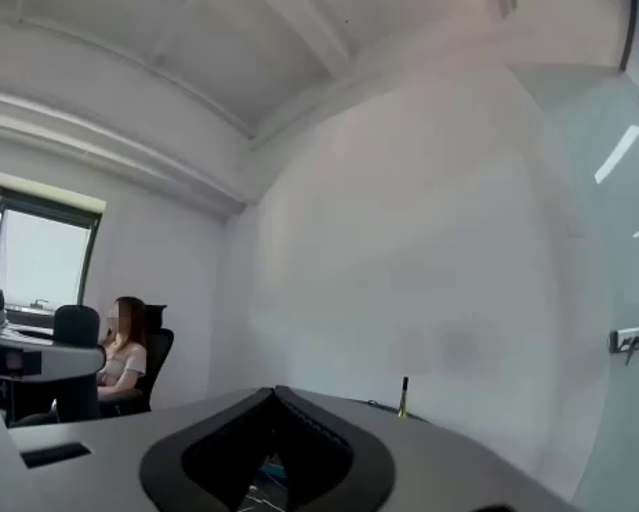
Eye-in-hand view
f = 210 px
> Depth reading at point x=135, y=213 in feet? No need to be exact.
4
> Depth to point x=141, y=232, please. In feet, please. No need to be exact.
4
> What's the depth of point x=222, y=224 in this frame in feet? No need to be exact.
6
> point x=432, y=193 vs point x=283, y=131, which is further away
point x=283, y=131
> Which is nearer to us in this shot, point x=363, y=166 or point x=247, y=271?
point x=363, y=166
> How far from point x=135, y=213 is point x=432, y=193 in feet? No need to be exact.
6
